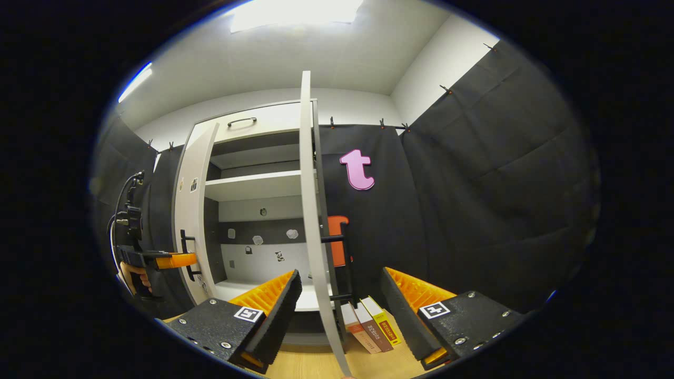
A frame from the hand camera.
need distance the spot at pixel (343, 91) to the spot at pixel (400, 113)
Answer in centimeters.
Roughly 90.9 centimeters in a straight line.
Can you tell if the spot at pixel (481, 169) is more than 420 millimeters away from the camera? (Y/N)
Y
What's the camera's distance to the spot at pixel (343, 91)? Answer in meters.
2.048 meters from the camera.
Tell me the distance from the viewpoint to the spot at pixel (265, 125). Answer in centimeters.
It's 49.7 centimeters away.
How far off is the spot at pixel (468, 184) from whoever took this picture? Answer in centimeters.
Depth: 64.9 centimeters.
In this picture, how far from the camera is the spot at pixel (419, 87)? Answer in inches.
It's roughly 57.1 inches from the lens.
